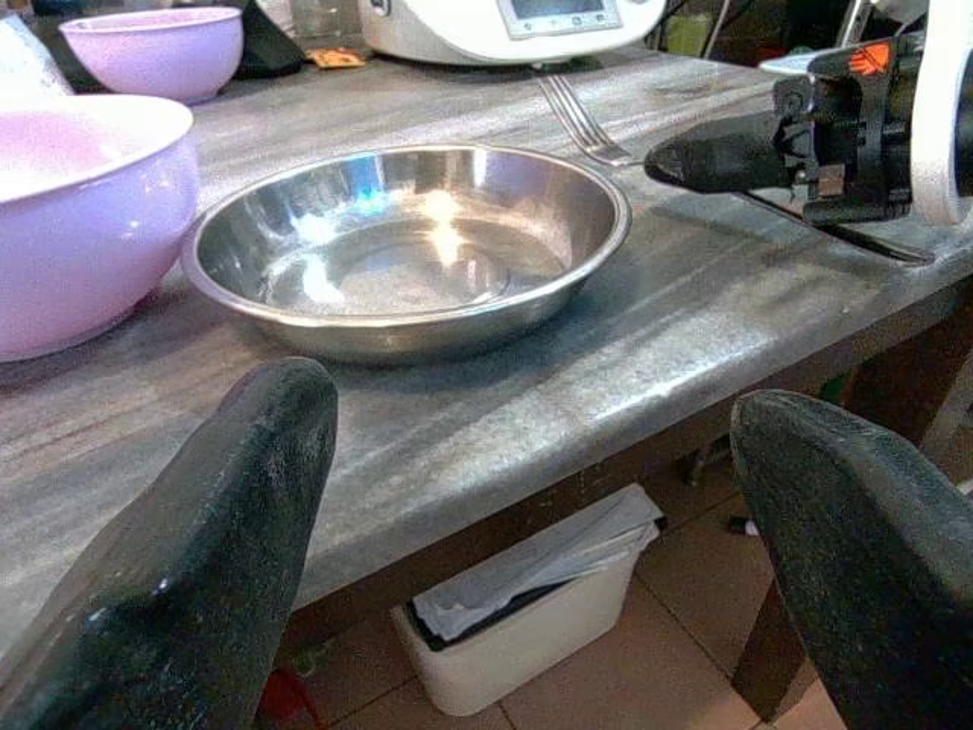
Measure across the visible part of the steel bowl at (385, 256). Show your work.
Physical span ≈ 14.2 cm
Edge pixels: (188, 276), (625, 233)
Apparent span = √((625 − 188)² + (276 − 233)²) = 439 px
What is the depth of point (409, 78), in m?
0.54
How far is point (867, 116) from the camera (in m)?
0.20
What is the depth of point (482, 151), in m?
0.27
